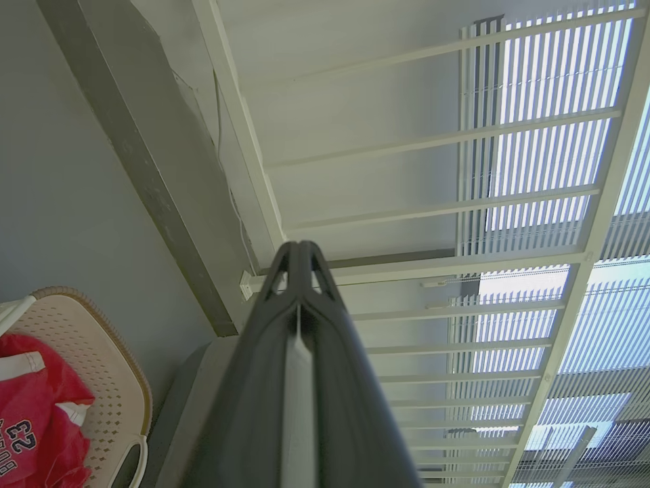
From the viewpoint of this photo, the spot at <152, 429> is 582 mm away.
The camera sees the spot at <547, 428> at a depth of 1586 mm.
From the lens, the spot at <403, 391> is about 1273 mm away.
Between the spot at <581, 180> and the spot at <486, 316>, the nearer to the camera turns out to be the spot at <581, 180>.
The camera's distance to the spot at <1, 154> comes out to 380 mm.
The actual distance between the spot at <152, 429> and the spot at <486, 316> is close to 964 mm.
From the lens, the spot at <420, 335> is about 1146 mm away.
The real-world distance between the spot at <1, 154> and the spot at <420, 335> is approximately 1150 mm.
